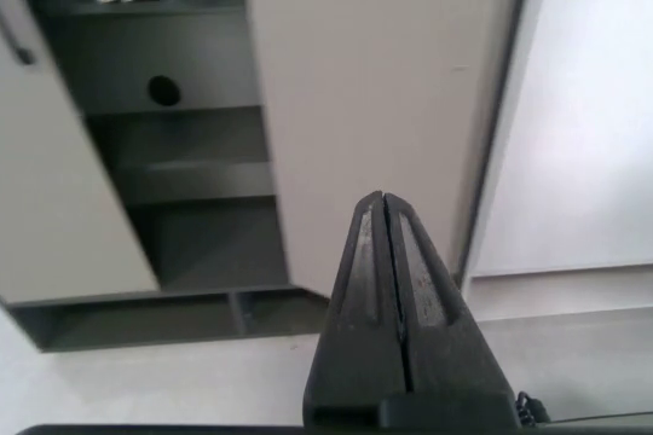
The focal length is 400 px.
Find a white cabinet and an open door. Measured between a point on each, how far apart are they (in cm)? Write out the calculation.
White cabinet: pixel (619, 121), depth ≈ 39.9 cm
Open door: pixel (365, 121), depth ≈ 39.9 cm
Difference in the image plane ≈ 25.9 cm
Depth difference = 39.9 - 39.9 = 0.0 cm
Total distance = √(difference in the image plane² + depth difference²) = √(25.9² + 0.0²) = 25.9 cm
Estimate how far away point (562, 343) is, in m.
0.576
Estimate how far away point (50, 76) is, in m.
0.330
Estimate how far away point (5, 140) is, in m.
0.359
